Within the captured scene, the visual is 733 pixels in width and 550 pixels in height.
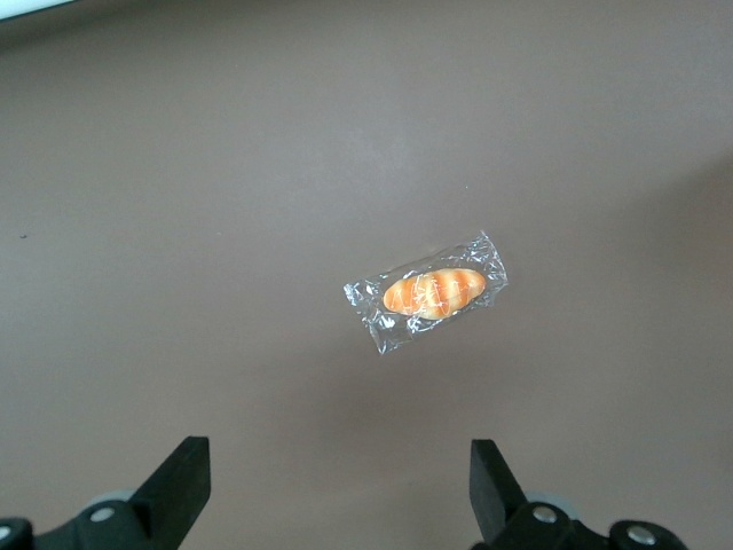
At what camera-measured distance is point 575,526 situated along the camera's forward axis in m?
0.104

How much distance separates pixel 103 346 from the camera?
1.971 ft

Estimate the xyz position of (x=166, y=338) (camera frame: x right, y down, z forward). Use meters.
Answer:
(-0.275, 0.078, 0.600)

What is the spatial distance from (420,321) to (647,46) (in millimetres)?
454

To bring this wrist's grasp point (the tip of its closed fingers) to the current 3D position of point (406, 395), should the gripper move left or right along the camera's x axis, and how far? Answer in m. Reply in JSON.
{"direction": "right", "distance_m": 0.062}

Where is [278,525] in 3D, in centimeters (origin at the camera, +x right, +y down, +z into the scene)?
(-13.0, 34.8, 63.0)

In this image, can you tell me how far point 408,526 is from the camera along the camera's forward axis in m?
0.631

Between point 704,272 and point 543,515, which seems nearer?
point 543,515

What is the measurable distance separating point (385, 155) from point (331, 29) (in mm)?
170

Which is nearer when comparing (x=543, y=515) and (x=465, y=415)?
(x=543, y=515)

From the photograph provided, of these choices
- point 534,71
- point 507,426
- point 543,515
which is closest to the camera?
point 543,515

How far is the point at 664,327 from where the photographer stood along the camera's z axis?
23.75 inches

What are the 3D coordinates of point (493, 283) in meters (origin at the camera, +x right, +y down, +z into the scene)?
(0.165, 0.003, 0.595)

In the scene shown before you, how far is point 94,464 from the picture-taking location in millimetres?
619

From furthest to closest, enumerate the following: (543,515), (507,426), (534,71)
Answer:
(507,426), (534,71), (543,515)

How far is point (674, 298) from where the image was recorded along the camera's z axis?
599mm

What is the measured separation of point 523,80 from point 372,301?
34.5 centimetres

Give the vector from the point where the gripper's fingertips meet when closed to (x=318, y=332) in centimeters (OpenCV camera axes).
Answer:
(-5.6, 1.7, 43.6)

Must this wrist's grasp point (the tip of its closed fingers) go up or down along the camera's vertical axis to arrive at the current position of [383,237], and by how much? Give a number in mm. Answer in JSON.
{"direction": "up", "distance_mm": 110}

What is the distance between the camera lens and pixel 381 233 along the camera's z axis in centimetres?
58.8

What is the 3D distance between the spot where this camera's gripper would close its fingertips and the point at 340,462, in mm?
499

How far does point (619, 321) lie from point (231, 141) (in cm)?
57.0

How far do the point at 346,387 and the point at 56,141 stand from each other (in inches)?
19.63

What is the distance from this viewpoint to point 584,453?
24.36 inches

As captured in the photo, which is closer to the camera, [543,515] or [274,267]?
[543,515]

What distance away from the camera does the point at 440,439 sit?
2.021 feet

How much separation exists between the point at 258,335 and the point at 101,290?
21.9 cm
